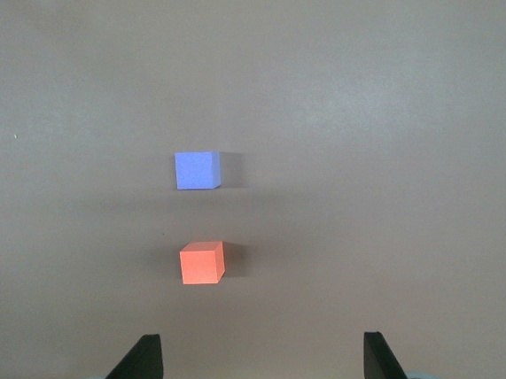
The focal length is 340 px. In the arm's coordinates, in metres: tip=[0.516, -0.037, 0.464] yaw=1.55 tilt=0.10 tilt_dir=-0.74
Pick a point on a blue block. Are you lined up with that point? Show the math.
Blue block: at (198, 168)
Going straight down, the gripper lands at: (294, 197)
Error right in the image ≈ -0.154 m
Error up in the image ≈ 0.058 m
Image right, in the arm's axes = (cos(yaw), sin(yaw)) = (cos(1.55), sin(1.55)) = (0.021, 1.000)
Image up, in the arm's axes = (-sin(yaw), cos(yaw)) = (-1.000, 0.021)
Move = error right · image right + error up · image up = -0.154 · (0.021, 1.000) + 0.058 · (-1.000, 0.021) = (-0.061, -0.153) m
New position = tip + move = (0.516, -0.037) + (-0.061, -0.153) = (0.455, -0.190) m
Length of the move = √((-0.061)² + (-0.153)²) = 0.165 m
Lined up (within 0.02 m)? 0.165 ≥ 0.02, so no
